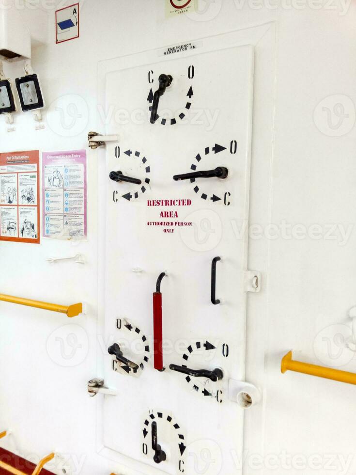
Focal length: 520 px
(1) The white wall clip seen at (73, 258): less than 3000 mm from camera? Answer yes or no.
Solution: Yes
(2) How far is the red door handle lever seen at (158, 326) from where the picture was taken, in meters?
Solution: 2.131
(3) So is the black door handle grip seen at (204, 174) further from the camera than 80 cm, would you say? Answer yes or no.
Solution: Yes
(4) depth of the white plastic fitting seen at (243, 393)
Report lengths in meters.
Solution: 2.049
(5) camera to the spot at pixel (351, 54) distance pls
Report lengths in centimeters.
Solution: 186.2
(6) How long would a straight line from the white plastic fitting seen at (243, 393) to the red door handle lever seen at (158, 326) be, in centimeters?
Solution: 43.2
